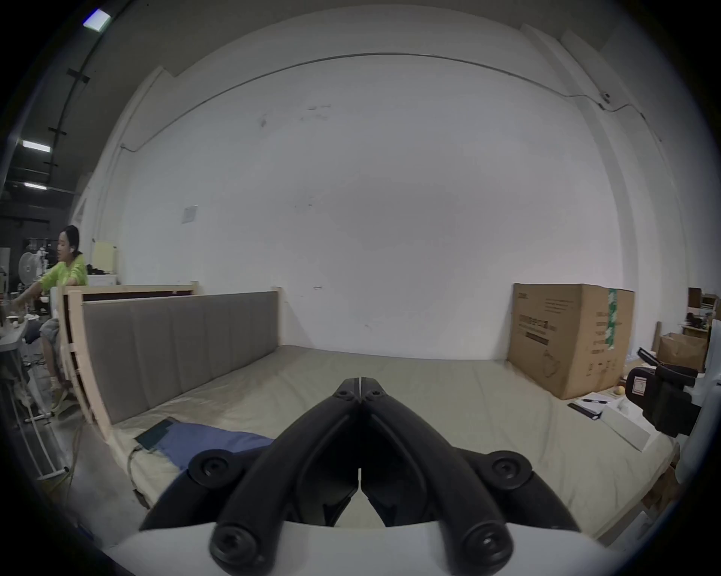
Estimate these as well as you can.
Operator: depth of the spot at pixel (395, 309)
[m] Answer in JSON.
Robot: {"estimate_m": 1.25}
Operator: Identify whichever of the spot at pixel (291, 322) and the spot at pixel (211, 436) lies farther from the camera. Answer in JSON.
Robot: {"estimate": "spot at pixel (291, 322)"}
Operator: Camera distance of the spot at pixel (278, 394)? [m] Answer in JSON.
Robot: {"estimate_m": 0.69}
Operator: the camera and the spot at pixel (415, 217) more than 2 meters apart? Answer in JSON.
Robot: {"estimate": false}
Operator: From where this photo was taken, how far away is the spot at pixel (239, 350)? [m] Answer in JSON.
Robot: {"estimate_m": 0.89}
Operator: Estimate how far from the lens the spot at pixel (249, 116) is. [m] Answer in JSON.
Robot: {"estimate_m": 1.41}
